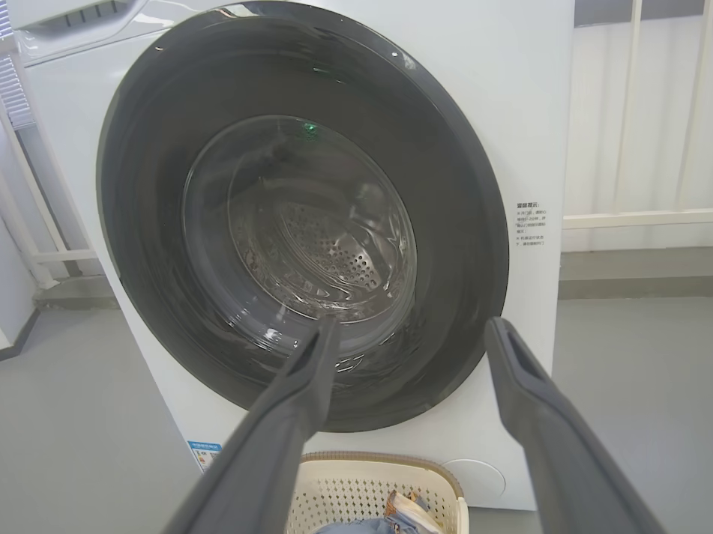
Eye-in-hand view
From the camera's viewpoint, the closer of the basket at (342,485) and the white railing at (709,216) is the basket.
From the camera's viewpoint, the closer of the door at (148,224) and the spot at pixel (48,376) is the door at (148,224).
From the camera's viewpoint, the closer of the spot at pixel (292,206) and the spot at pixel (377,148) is the spot at pixel (377,148).
